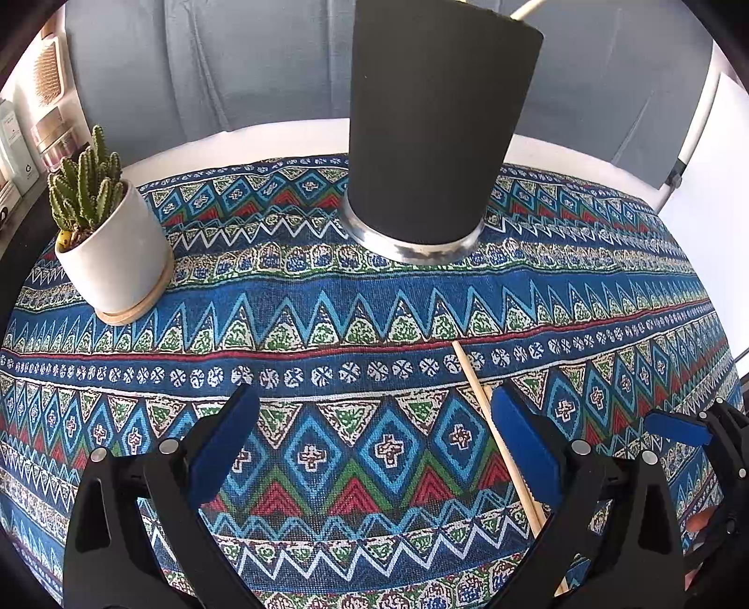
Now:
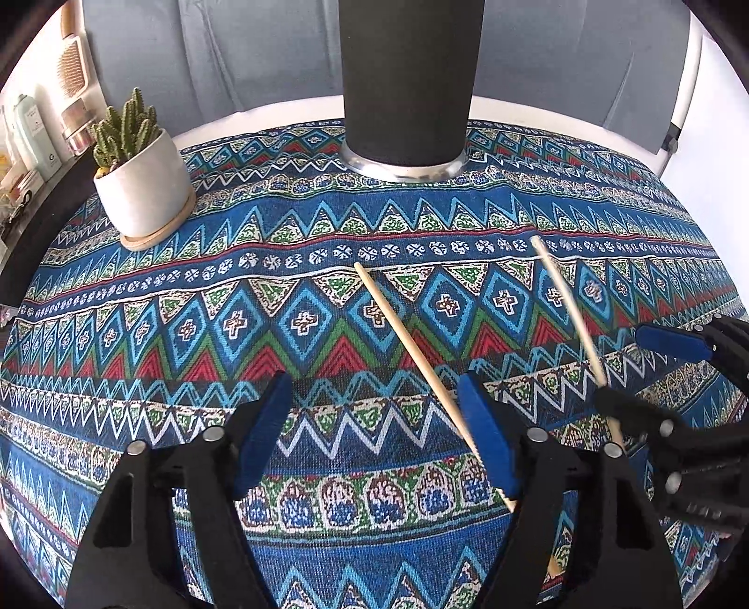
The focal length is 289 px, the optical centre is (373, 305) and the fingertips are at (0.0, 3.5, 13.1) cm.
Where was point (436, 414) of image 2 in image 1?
[443, 543]
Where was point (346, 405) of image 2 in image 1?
[359, 540]
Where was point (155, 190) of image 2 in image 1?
[125, 263]
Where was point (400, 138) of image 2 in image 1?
[416, 214]
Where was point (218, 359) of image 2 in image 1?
[223, 490]
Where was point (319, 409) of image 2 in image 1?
[333, 543]
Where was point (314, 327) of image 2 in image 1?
[322, 463]
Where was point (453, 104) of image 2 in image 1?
[478, 174]
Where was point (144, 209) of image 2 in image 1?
[114, 285]
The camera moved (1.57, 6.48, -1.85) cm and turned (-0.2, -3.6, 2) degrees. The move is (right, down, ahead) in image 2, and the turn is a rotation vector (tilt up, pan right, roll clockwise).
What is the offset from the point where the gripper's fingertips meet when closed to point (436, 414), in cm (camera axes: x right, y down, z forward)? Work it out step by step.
Match in image 1: (443, 543)
Lens distortion: too large to triangulate
Depth by eye ≈ 11.6 cm
Right of the camera ≈ 2.7 cm
Down from the camera ≈ 4.7 cm
From the fingertips = (right, down, depth) − fingertips = (2.7, 4.7, 11.6) − (0.0, 3.5, 13.1) = (2.7, 1.2, -1.5) cm
Between the fingers? maybe
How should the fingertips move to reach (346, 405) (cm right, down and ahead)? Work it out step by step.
Match in image 1: (359, 540)
Lens distortion: too large to triangulate
Depth by eye ≈ 11.9 cm
Right of the camera ≈ -1.2 cm
Down from the camera ≈ 4.3 cm
From the fingertips = (right, down, depth) − fingertips = (-1.2, 4.3, 11.9) − (0.0, 3.5, 13.1) = (-1.2, 0.8, -1.2) cm
Between the fingers? yes
